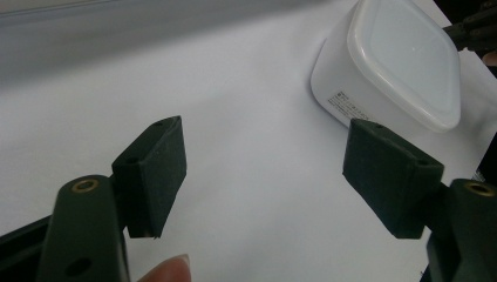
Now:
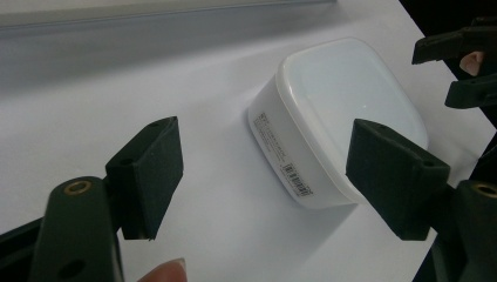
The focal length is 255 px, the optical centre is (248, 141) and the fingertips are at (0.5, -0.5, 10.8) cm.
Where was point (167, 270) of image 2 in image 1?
[170, 267]
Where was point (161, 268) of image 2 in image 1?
[164, 265]
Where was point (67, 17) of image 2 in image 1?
[59, 1]
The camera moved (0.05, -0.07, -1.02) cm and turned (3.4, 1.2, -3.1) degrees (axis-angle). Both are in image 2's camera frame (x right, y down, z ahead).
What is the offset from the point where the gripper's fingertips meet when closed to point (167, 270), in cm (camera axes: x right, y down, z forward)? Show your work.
Same point in image 1: (170, 267)
Lens distortion: small, but the shift is too small to rely on once the turn is undone
Depth ≈ 14.1 cm
Right of the camera = (x − centre x) × depth / focal length = (167 − 248) × 14.1 / 255 = -4.5 cm
Down from the camera = (y − centre y) × depth / focal length = (270 − 141) × 14.1 / 255 = 7.1 cm
Offset = (right, down, depth) − fingertips = (-4.5, 7.1, 14.1) − (0.5, -0.5, 10.8) = (-5.0, 7.6, 3.3) cm
Would closing now pinch that exact spot? no
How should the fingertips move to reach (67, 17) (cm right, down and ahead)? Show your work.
Same point in image 1: (59, 1)
Lens distortion: small
Without the rotation = (59, 1) rotated by (-3.4, -1.2, 3.1) degrees = (64, 8)
Disparity in y = 8 − 17 = -9 px, too small to triangulate
Depth ≈ 17.1 cm
Right of the camera ≈ -12.3 cm
Down from the camera ≈ -8.4 cm
Offset = (right, down, depth) − fingertips = (-12.3, -8.4, 17.1) − (0.5, -0.5, 10.8) = (-12.8, -7.9, 6.3) cm
Would closing now pinch that exact spot? no
